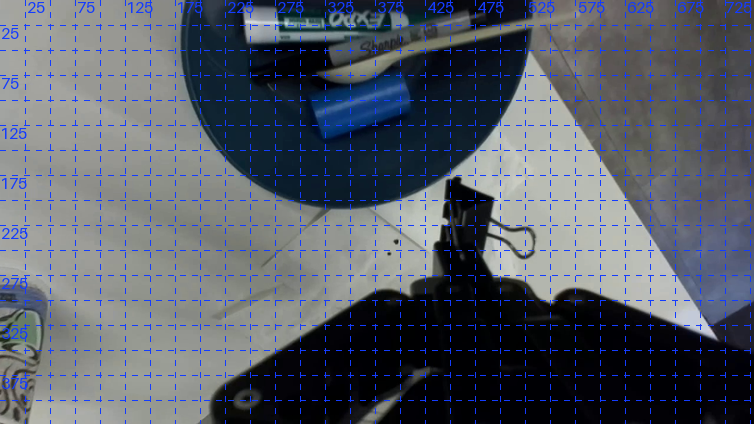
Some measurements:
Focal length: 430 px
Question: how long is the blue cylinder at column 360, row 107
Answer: 61 millimeters.

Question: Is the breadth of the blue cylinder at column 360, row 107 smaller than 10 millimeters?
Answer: No.

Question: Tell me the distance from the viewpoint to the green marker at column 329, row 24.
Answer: 240 millimeters.

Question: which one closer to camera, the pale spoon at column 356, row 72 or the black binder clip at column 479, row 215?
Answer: The black binder clip.

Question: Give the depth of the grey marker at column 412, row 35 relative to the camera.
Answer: 242 millimeters.

